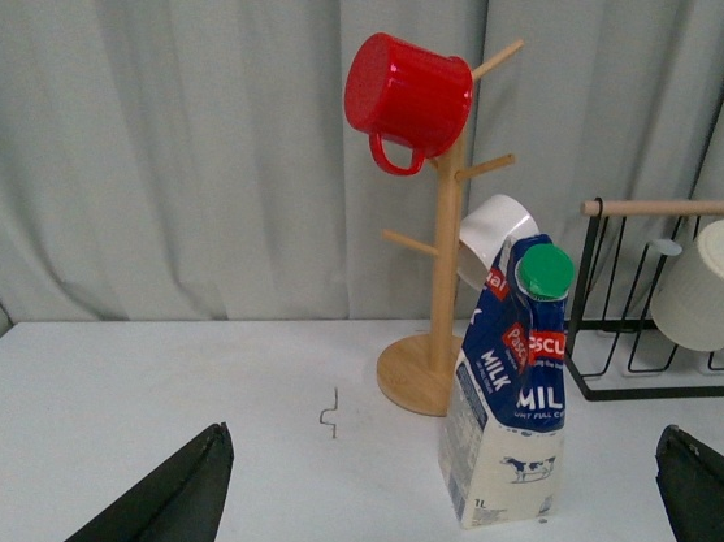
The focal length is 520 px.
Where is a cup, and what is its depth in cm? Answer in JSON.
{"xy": [408, 94], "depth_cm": 34.2}
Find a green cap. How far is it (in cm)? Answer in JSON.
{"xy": [545, 267], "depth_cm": 28.0}
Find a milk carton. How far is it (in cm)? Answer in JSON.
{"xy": [501, 447], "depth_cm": 31.7}
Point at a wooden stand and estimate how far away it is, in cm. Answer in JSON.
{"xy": [415, 369], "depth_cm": 51.3}
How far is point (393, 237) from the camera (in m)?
0.417
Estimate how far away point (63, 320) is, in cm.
61.9
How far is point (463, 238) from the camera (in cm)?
44.7
